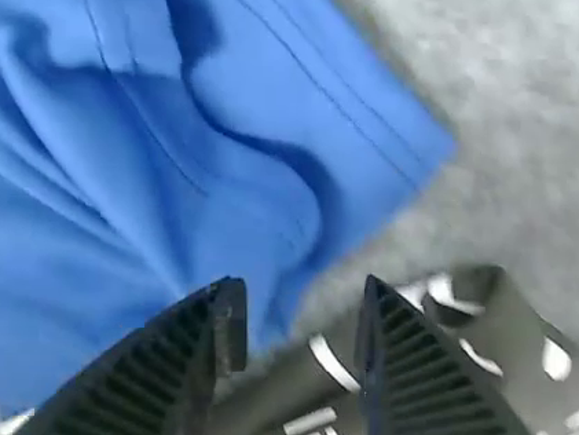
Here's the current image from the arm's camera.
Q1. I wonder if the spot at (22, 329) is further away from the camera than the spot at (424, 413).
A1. yes

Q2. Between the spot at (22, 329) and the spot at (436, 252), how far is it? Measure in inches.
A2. 5.0 inches

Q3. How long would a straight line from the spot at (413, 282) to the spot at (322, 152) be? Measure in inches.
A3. 2.1 inches

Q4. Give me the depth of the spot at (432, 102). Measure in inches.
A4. 6.6 inches

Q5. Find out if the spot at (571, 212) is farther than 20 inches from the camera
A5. no

